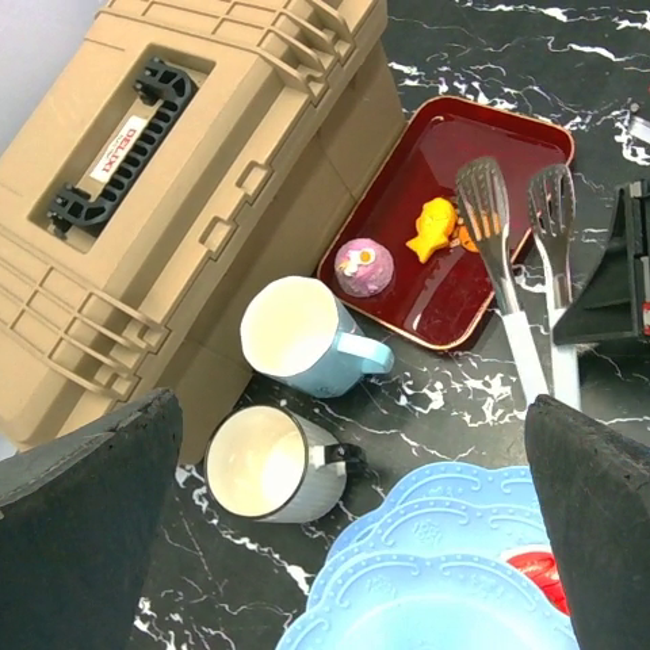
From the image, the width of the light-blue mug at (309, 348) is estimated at 7.3 cm.
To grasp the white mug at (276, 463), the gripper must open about 8.1 cm.
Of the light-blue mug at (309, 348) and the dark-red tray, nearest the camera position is the light-blue mug.
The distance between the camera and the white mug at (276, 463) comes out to 44.0 cm.
